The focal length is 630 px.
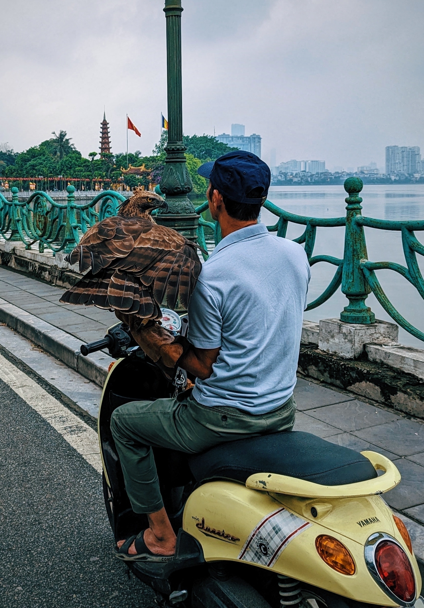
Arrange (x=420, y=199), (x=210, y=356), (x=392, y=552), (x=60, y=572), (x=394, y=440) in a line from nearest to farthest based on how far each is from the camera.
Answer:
(x=392, y=552) → (x=210, y=356) → (x=60, y=572) → (x=394, y=440) → (x=420, y=199)

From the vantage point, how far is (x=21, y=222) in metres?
12.8

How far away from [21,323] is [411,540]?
5.56m

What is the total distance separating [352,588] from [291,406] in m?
0.64

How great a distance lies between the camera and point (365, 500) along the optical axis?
1748 mm

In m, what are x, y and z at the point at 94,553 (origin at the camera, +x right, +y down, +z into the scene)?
(-0.54, 1.15, 2.90)

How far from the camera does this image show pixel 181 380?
2240mm

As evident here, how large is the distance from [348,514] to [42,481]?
2.38m

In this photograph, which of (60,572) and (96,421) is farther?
(96,421)

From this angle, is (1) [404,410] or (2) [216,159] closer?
(2) [216,159]

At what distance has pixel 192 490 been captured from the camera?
2230 millimetres

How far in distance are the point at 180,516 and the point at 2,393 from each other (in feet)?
10.2

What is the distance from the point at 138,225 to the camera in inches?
76.4

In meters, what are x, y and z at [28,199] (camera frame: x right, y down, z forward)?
(-3.65, -2.08, 12.51)

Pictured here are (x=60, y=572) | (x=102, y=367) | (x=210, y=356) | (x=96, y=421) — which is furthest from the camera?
(x=102, y=367)

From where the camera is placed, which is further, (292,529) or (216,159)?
(216,159)

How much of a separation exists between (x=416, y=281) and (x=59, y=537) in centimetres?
281

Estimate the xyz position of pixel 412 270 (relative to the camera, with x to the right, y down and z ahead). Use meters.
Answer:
(1.38, -0.23, 4.34)

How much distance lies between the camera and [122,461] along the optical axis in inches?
89.1

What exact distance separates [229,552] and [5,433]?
2.85 meters

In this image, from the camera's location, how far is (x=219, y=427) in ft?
6.45

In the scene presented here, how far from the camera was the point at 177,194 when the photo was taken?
621 centimetres

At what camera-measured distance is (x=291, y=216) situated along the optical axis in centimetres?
543
